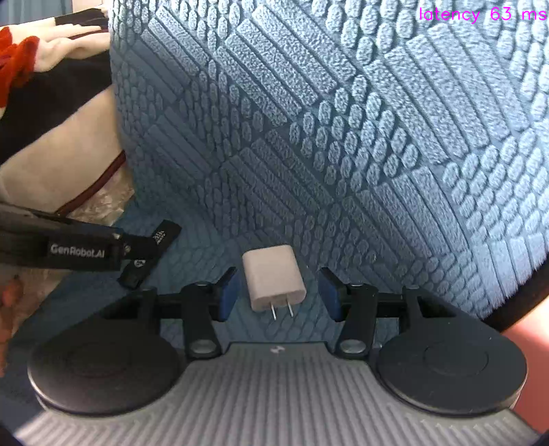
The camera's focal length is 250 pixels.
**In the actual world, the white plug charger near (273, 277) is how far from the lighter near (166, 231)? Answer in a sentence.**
I'd say 12.1 cm.

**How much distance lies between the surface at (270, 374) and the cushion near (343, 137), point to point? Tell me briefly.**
Somewhere around 11.9 cm.

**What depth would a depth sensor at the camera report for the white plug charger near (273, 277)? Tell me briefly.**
18.9 cm or so.

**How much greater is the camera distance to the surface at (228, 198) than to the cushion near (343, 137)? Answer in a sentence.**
The gap is 7.3 cm.

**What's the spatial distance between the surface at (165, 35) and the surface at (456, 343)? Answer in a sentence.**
They're about 21.6 cm apart.

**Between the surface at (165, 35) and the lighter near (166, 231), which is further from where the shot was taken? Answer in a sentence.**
The lighter near (166, 231) is further.

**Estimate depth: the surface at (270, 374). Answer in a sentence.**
It's about 4.8 cm away.

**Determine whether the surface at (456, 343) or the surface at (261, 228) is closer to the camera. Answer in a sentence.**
The surface at (456, 343) is closer to the camera.

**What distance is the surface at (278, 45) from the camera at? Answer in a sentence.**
It's 11.3 cm away.

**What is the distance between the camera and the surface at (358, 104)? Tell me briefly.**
Somewhere near 11.6 cm.

